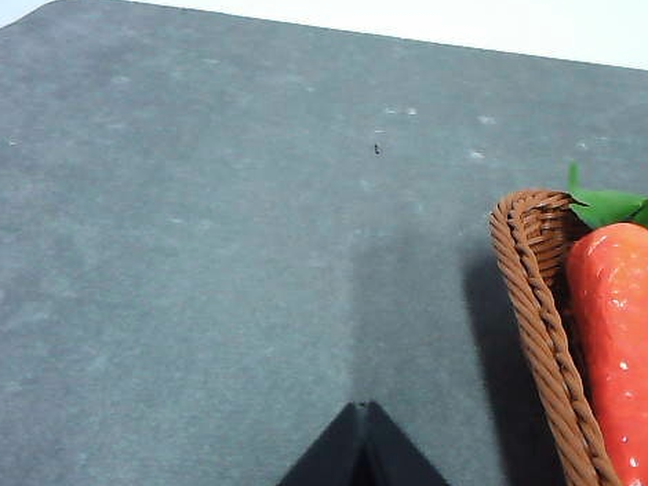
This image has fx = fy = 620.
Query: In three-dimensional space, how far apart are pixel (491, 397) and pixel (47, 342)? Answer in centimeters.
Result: 20.1
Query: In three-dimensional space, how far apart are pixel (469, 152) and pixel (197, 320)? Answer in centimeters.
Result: 27.4
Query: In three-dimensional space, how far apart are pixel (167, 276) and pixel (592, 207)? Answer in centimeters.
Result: 21.6
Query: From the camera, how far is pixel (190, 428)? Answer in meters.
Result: 0.256
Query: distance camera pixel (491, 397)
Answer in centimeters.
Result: 28.0
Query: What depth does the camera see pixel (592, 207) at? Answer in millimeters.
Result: 292
